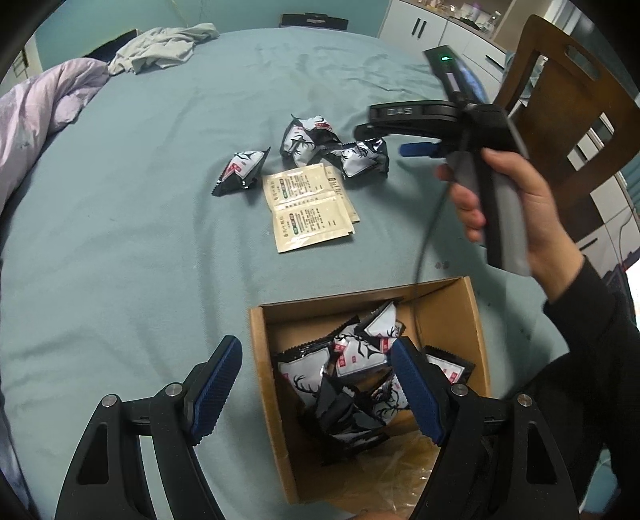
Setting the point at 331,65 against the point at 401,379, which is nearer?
the point at 401,379

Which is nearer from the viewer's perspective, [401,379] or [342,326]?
[401,379]

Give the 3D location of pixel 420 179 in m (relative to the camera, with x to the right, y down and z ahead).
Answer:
(0.144, -0.131, 0.307)

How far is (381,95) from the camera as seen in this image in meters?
0.376

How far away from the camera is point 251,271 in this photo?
0.220m

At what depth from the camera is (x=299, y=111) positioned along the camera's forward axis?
1.028ft

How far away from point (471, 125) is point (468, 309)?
14.7 cm

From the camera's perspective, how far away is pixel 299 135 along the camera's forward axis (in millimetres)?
245

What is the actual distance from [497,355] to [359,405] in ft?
0.728

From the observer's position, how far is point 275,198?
0.815ft

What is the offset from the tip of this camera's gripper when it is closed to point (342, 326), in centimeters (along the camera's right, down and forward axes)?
(2.1, 1.0, 7.0)

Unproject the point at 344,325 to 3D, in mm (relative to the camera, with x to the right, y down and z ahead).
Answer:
(22, 43, 201)

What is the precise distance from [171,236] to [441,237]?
30.7 cm

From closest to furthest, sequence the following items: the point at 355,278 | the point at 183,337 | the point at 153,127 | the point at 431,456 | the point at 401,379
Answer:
1. the point at 401,379
2. the point at 431,456
3. the point at 183,337
4. the point at 355,278
5. the point at 153,127

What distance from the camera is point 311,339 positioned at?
0.209m

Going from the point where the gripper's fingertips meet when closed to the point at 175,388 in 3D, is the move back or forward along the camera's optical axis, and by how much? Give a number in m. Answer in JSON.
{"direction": "back", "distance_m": 0.060}

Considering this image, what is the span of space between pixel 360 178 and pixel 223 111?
0.763 feet

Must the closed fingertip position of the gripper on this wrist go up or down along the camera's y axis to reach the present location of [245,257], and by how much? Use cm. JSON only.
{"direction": "up", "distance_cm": 4.9}

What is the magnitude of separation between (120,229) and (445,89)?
0.350 meters

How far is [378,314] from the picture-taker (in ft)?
0.640

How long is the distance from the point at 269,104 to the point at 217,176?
0.549 feet

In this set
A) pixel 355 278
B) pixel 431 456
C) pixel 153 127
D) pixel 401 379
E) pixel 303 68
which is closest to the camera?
pixel 401 379

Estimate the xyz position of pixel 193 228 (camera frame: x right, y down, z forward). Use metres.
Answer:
(-0.124, -0.044, 0.222)

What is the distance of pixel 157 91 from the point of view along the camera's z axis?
0.304 meters

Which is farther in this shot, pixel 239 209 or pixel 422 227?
pixel 422 227

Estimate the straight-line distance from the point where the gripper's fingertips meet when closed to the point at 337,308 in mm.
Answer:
64

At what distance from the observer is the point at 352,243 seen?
0.250 metres
